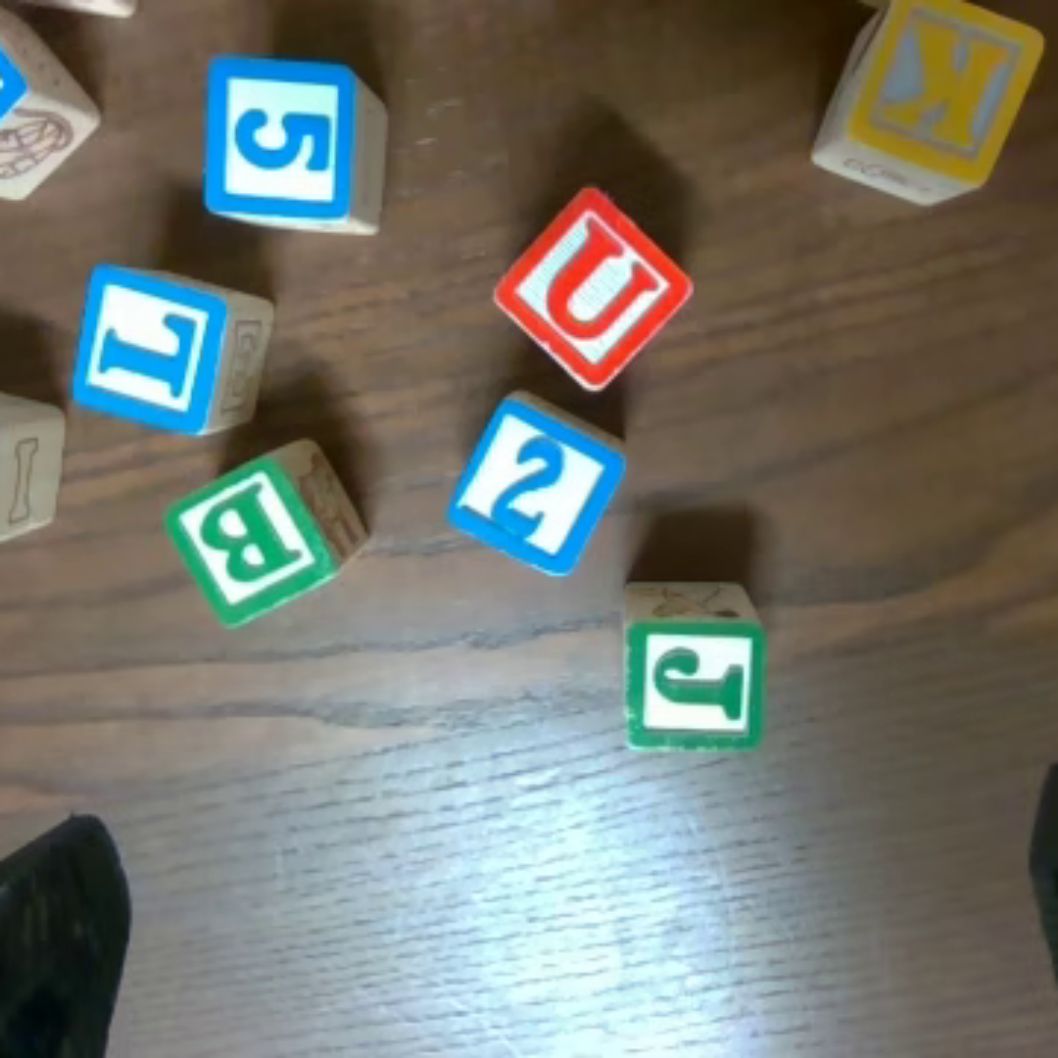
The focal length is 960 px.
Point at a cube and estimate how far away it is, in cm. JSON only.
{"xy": [174, 336], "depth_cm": 20.0}
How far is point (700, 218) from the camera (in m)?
0.22
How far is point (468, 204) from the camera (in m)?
0.22
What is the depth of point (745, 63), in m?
0.21
